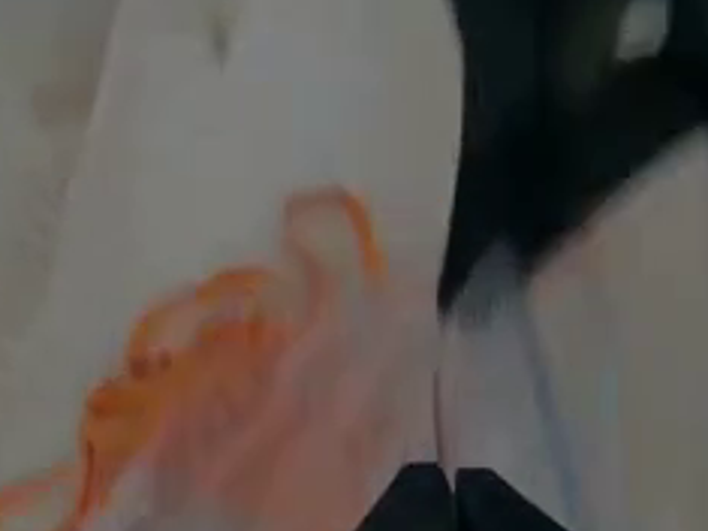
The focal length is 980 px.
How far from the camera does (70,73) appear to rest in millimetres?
347

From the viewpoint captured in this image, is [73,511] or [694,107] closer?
[694,107]

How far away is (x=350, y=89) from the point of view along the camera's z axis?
352 millimetres

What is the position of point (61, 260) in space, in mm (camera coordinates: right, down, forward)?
(-96, -1, 321)

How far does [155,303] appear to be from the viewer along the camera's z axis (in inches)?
12.52

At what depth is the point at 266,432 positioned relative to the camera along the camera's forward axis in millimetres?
303

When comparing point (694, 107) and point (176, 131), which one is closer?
point (694, 107)

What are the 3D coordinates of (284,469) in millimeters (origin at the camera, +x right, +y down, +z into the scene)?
(-21, 63, 300)

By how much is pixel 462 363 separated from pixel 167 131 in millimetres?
128

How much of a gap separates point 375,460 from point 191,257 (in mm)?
90

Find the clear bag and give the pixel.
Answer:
[468, 399]

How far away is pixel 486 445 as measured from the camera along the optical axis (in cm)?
30.9

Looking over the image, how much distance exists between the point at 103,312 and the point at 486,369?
125 millimetres

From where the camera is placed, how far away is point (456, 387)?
315 mm

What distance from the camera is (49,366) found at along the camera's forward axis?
30.8 centimetres

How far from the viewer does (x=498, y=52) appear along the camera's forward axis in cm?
17.6

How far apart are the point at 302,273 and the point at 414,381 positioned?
51mm

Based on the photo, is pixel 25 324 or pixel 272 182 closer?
pixel 25 324
